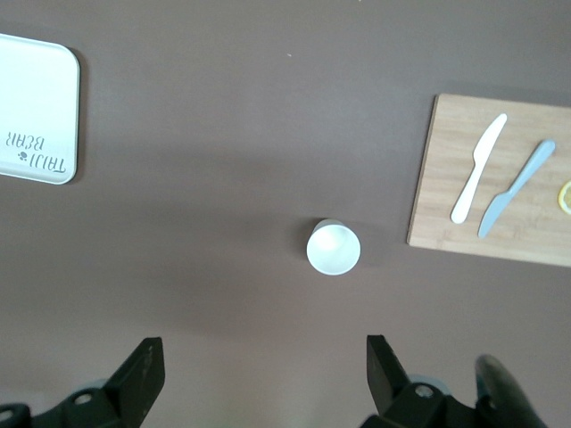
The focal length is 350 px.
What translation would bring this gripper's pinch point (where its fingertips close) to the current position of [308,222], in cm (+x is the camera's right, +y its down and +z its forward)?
(4.6, -4.8, 41.5)

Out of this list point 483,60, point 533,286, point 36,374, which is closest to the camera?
point 483,60

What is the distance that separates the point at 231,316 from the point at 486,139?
51.2 cm

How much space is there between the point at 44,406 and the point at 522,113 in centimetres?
101.1

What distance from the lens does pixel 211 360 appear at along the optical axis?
0.644 m

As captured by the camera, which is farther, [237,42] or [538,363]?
[538,363]

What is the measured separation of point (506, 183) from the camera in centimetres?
53.0

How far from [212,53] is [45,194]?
0.376m

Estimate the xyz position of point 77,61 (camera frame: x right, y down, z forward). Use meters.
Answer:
(-0.329, -0.242, 0.534)

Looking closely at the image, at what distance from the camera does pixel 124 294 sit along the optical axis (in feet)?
2.051

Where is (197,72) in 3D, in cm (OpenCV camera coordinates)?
(-14.0, -22.3, 53.5)

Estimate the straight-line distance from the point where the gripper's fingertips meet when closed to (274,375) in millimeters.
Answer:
538

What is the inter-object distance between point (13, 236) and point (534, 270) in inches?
35.69

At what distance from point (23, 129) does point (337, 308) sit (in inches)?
23.99

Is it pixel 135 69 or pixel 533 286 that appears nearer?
pixel 135 69

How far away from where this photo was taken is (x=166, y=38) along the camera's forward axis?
1.727 ft

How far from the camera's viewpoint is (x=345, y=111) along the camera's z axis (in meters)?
0.535

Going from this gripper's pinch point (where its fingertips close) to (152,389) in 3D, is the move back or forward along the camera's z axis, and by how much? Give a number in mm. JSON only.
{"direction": "back", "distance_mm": 27}

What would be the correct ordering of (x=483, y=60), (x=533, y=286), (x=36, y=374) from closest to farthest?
(x=483, y=60) → (x=533, y=286) → (x=36, y=374)

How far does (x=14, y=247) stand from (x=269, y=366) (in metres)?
0.512

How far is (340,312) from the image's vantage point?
610 millimetres

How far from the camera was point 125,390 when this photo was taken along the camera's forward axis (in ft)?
0.378

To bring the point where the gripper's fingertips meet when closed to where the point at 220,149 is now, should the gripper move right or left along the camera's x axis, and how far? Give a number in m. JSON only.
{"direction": "left", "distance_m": 0.097}

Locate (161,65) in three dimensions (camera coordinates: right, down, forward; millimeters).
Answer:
(-197, -234, 536)

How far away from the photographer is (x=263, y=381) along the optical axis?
25.52 inches

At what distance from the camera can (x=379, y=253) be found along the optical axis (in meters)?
0.584
